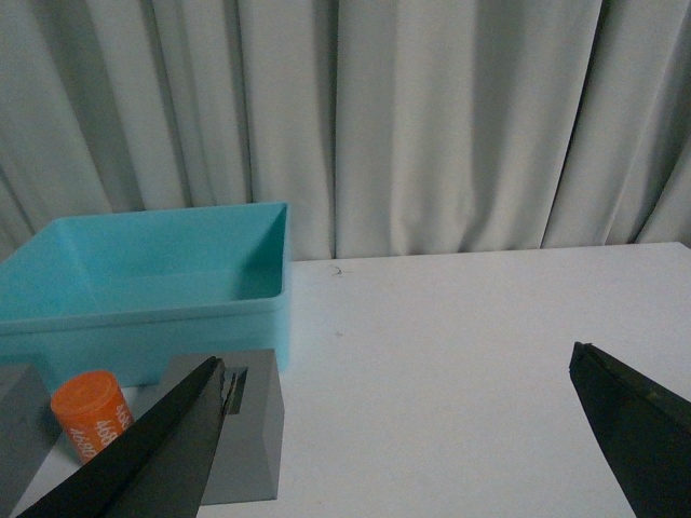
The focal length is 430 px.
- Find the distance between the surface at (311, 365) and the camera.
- 464 mm
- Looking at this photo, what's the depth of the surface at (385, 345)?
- 488 mm
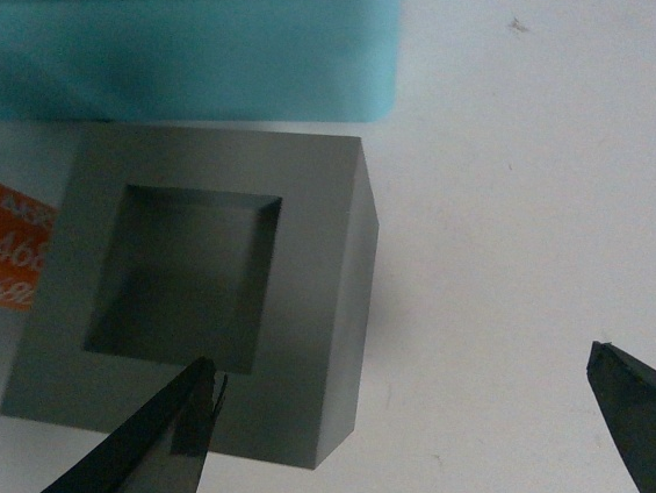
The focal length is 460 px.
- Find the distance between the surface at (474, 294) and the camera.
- 196 mm
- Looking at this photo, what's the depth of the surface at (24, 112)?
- 247 mm
